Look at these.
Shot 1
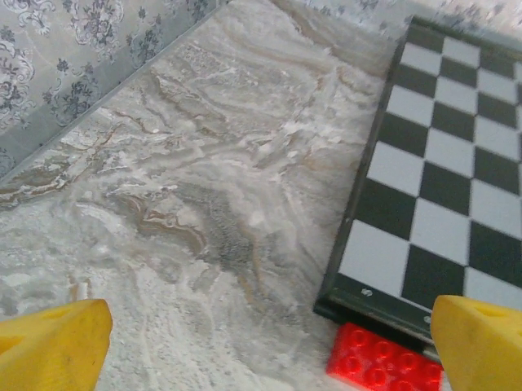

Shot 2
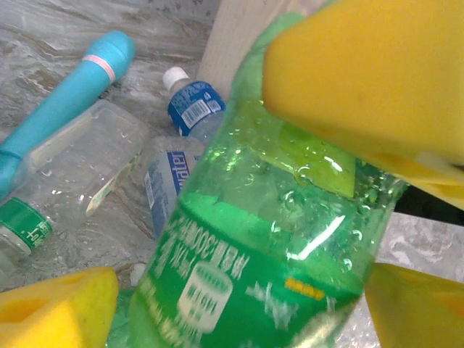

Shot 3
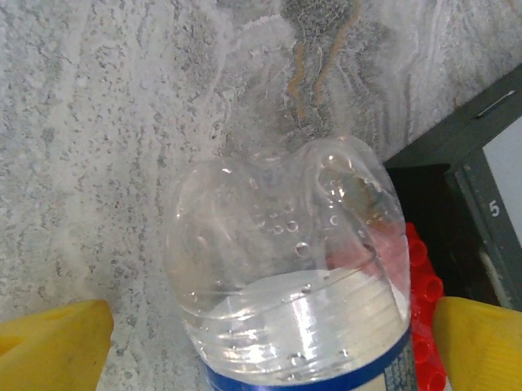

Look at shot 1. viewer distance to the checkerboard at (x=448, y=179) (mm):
247
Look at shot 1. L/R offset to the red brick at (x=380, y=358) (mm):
67 to the right
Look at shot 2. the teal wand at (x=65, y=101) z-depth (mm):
264
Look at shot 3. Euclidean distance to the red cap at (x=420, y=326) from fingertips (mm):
62
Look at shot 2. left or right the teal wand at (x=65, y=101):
left
